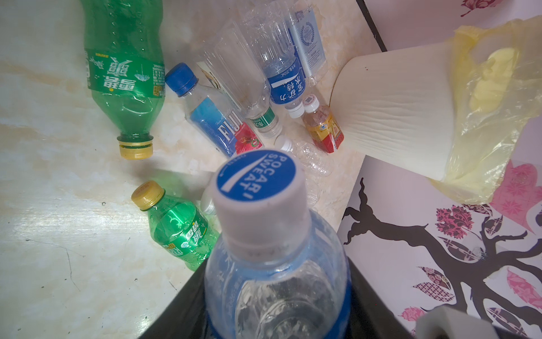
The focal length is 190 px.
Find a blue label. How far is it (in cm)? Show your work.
Location: (286, 82)
Edge pixels: (280, 73), (298, 97)
Size in pixels = √((298 − 280)² + (97 − 73)²) = 30 px
Physical size ≈ 4.4 cm
Depth = focal length × physical size ÷ size in pixels = 190 × 4.4 ÷ 30 = 27.9 cm
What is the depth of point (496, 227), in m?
0.487
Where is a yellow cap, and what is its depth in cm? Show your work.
Location: (147, 194)
Edge pixels: (139, 186), (155, 203)
Size in pixels = √((155 − 139)² + (203 − 186)²) = 23 px
Physical size ≈ 2.7 cm
Depth = focal length × physical size ÷ size in pixels = 190 × 2.7 ÷ 23 = 22.3 cm
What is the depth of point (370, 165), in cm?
72.9
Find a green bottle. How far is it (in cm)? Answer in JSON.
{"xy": [123, 48], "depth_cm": 16.1}
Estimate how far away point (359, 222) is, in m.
0.724
